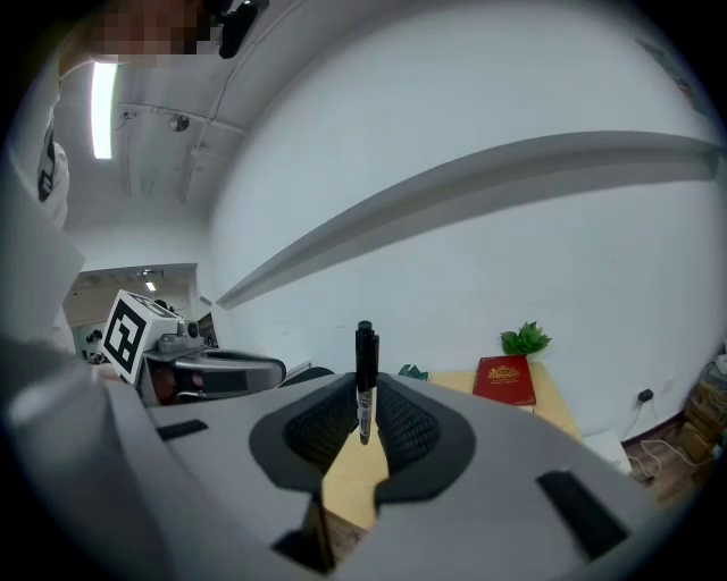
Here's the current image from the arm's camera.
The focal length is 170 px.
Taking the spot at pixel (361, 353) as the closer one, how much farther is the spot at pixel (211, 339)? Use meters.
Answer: 2.445
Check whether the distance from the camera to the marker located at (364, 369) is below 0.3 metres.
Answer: yes
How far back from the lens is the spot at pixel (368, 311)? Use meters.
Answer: 0.857
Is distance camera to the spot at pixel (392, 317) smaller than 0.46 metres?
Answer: no
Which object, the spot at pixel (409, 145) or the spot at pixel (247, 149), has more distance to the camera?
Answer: spot at pixel (247, 149)
